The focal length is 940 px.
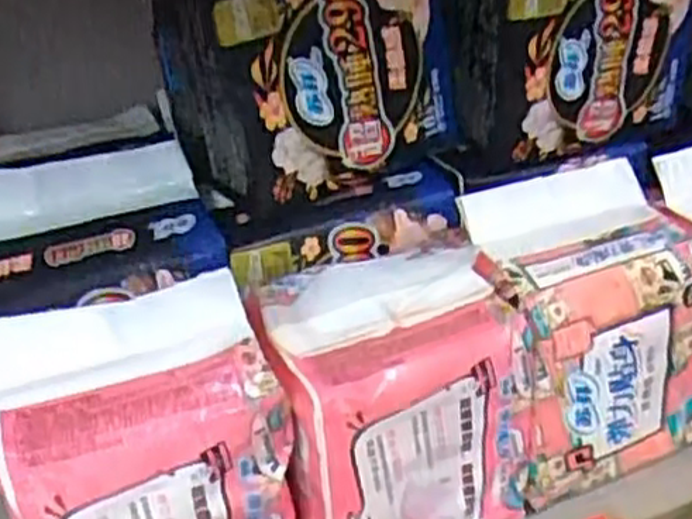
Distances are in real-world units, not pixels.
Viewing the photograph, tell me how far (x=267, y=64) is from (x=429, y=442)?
0.166 meters

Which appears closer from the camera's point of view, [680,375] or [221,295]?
[221,295]

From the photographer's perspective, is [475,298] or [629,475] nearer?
[475,298]

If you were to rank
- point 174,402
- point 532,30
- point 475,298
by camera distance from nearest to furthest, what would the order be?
point 174,402
point 475,298
point 532,30

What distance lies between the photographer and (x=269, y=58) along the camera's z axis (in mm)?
390

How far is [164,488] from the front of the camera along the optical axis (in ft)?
1.055

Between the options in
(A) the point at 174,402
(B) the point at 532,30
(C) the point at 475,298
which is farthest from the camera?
(B) the point at 532,30

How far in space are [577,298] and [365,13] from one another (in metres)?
0.153

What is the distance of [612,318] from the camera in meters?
0.383

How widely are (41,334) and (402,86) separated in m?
0.196

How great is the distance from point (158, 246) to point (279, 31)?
0.343 feet

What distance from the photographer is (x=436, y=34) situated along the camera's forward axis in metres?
0.428

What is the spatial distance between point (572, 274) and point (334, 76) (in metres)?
0.132

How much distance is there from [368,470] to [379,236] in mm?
127

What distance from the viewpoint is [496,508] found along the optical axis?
15.49 inches

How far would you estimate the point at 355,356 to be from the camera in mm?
348

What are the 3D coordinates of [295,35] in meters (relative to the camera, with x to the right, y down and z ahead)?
(-0.021, -0.094, 0.393)

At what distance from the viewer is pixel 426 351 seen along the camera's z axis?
0.351 meters

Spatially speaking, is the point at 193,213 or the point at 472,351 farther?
the point at 193,213

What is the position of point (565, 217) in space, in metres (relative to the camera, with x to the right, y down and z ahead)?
(0.097, -0.018, 0.412)

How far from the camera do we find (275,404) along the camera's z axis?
0.330 m

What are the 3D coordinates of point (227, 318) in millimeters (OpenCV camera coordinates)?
(-43, 21, 344)

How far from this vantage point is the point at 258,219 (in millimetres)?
426
